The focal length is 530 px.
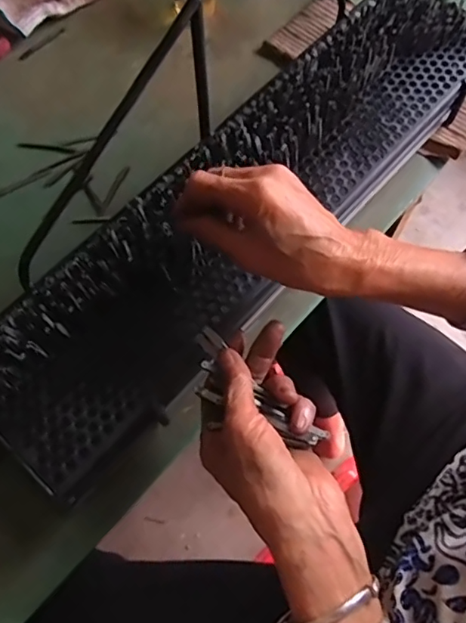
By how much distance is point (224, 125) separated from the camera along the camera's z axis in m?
0.491

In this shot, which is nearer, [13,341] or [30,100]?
[13,341]

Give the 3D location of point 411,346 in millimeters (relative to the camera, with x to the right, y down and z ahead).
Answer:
(184, 36, 557)

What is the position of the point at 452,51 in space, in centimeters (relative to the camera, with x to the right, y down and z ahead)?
(22.1, -26.3, 53.7)

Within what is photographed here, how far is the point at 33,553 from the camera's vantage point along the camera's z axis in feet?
1.354

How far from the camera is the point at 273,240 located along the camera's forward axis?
34.0 centimetres

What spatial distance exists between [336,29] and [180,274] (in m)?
0.322

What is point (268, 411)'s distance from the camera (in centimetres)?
36.2

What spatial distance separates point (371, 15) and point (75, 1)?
1.197 ft

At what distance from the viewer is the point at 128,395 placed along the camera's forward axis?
40.6cm

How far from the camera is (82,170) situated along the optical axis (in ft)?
1.319

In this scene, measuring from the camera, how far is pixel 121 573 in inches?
20.50

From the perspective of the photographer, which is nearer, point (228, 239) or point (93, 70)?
point (228, 239)

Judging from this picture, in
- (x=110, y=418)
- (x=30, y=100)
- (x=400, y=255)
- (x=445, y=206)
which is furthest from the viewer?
(x=445, y=206)

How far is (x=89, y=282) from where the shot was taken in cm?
41.6

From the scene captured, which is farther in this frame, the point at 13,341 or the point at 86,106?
the point at 86,106

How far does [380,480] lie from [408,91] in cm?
38.2

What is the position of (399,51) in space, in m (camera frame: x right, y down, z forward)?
(0.165, -0.258, 0.525)

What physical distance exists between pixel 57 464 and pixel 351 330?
1.116 ft

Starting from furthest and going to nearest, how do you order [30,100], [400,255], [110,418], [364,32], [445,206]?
1. [445,206]
2. [30,100]
3. [364,32]
4. [110,418]
5. [400,255]

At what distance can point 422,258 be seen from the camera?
1.187 ft

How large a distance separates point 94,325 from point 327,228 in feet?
0.628

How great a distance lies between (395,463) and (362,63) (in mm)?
390
